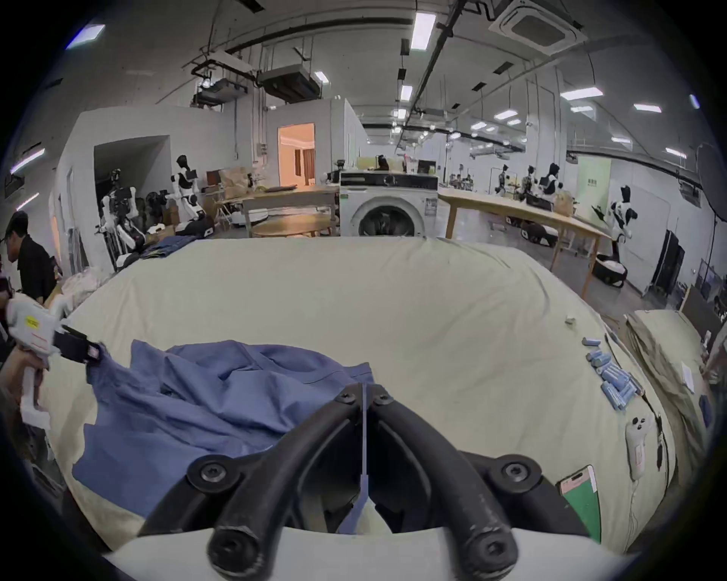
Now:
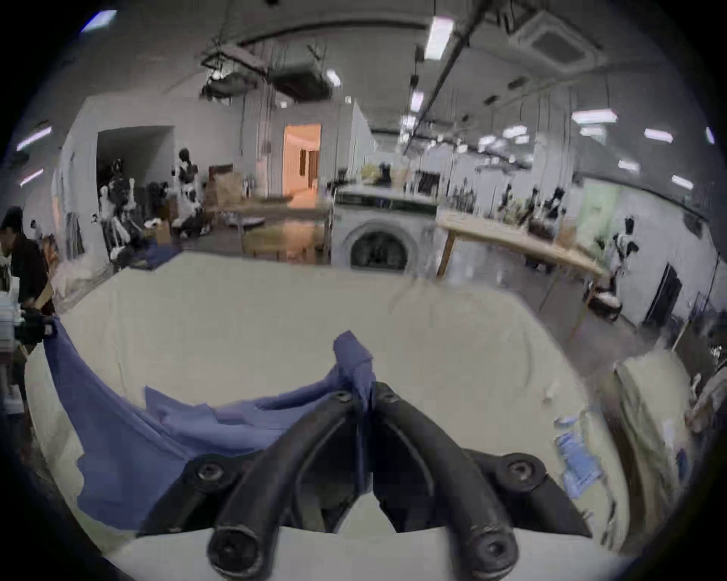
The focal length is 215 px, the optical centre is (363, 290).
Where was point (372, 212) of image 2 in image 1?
[376, 188]
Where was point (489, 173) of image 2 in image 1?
[483, 157]
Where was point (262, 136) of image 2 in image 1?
[257, 139]
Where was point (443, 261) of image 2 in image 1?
[448, 229]
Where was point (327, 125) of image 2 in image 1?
[320, 124]
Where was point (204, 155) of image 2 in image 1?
[200, 161]
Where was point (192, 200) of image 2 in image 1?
[193, 204]
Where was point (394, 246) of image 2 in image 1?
[399, 222]
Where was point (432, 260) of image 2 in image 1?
[438, 229]
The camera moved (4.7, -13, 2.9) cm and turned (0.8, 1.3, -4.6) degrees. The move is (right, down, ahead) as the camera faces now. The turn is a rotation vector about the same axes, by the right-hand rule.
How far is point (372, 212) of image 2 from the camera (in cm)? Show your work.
Match in image 1: (376, 188)
Lens distortion: too large to triangulate
Depth by eye: about 111.1 cm
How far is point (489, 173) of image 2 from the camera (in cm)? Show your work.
Match in image 1: (483, 157)
Lens distortion: too large to triangulate
Depth by eye: about 595.3 cm
